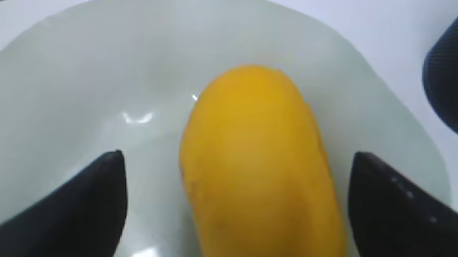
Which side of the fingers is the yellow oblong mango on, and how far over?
9 mm to the right
